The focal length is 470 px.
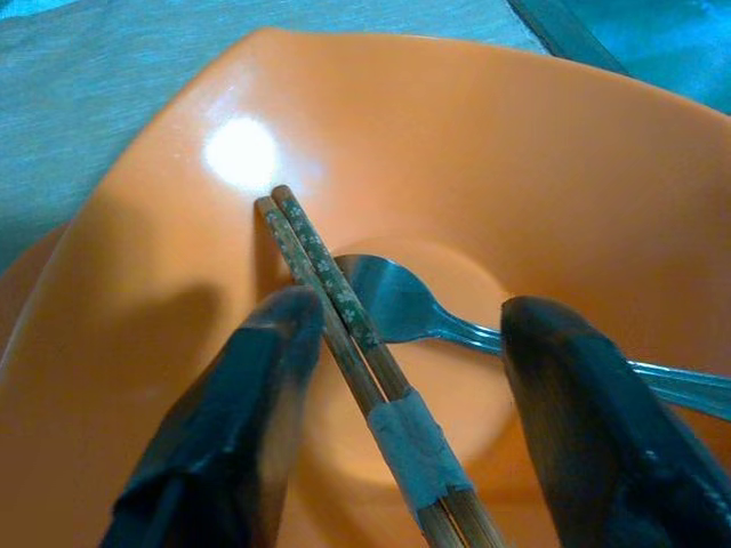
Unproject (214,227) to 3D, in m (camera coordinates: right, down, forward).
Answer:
(-0.051, -0.014, 0.148)

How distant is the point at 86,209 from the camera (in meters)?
0.123

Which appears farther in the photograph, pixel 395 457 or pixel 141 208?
pixel 141 208

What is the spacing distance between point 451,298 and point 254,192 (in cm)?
7.8

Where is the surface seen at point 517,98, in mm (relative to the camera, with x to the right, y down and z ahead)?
(48, -58, 155)

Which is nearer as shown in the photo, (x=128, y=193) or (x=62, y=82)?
(x=128, y=193)

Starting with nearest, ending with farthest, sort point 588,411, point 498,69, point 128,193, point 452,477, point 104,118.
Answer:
point 588,411, point 452,477, point 128,193, point 498,69, point 104,118

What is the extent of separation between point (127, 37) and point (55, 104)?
0.062 m

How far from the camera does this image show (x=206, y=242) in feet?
0.477

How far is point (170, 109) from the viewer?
143 mm

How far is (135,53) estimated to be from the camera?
263mm

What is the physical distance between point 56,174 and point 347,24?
6.94 inches

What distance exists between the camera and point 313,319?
97 millimetres

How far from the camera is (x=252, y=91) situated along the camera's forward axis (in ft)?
0.504

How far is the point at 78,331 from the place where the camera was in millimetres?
111

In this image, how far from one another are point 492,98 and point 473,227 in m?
0.045

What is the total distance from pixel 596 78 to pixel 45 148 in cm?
24.6

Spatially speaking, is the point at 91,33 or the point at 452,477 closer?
the point at 452,477

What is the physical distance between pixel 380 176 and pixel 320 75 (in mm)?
40

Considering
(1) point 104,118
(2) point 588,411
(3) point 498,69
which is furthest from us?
(1) point 104,118

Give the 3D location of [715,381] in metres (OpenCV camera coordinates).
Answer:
(0.088, 0.028, 0.119)

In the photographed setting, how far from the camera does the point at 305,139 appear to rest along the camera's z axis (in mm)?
162

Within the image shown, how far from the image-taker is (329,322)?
0.430 ft
